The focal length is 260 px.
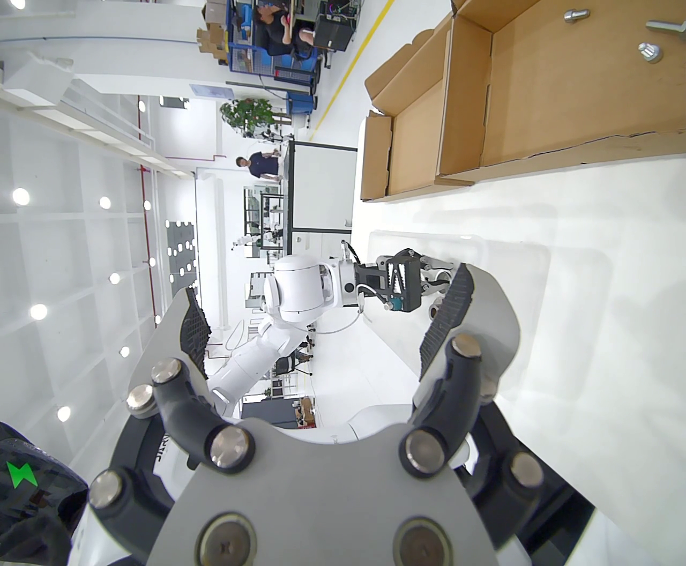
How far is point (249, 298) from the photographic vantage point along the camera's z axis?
20.158ft

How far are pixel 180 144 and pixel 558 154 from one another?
6873 mm

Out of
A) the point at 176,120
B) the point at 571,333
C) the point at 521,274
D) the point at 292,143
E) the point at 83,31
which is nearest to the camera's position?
the point at 571,333

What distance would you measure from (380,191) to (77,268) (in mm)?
5283

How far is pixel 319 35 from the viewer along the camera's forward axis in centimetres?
306.0

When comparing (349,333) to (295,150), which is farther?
(349,333)

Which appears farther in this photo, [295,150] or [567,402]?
[295,150]

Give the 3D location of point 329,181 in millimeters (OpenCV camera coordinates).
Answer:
(2, -410, 1124)

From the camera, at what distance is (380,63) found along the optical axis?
2267 mm

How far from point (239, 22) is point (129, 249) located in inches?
176.13

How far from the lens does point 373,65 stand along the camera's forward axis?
7.901ft

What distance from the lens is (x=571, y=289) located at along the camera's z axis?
24.8cm

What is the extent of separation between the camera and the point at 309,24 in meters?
3.232

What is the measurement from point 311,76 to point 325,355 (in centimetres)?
457.0

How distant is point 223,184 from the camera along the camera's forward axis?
18.958ft

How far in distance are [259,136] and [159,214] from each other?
2.836 metres

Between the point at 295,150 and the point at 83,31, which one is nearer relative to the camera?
the point at 295,150

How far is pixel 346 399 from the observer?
10.855ft

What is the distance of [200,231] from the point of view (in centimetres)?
588.8

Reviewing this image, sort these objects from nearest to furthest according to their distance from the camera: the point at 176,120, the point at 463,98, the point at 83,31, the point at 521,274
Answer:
the point at 521,274 → the point at 463,98 → the point at 83,31 → the point at 176,120

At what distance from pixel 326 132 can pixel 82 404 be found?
5.857 meters

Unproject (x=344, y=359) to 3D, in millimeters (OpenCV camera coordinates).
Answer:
(200, 1110, 3341)

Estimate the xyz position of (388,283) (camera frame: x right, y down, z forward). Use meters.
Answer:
(0.076, 0.012, 0.332)
